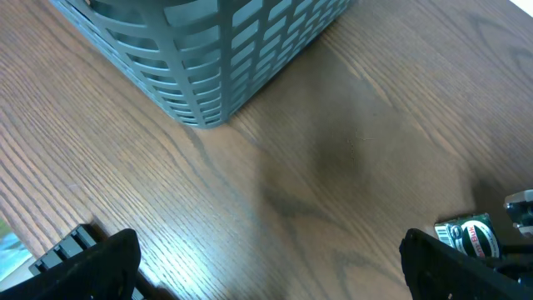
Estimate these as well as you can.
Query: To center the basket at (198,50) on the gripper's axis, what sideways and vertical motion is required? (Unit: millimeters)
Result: It's 41 mm left and 55 mm up.
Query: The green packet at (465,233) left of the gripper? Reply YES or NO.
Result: NO.
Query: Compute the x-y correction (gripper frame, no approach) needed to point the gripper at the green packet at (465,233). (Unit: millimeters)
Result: Shift 239 mm right and 162 mm down.
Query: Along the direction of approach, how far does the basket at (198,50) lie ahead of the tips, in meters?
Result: The basket at (198,50): 0.097 m.
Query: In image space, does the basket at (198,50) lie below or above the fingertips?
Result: In the photo, the basket at (198,50) is above the fingertips.
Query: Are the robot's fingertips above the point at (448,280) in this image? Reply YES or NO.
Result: YES.
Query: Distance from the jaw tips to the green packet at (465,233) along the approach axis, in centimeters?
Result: Approx. 17.8 cm.
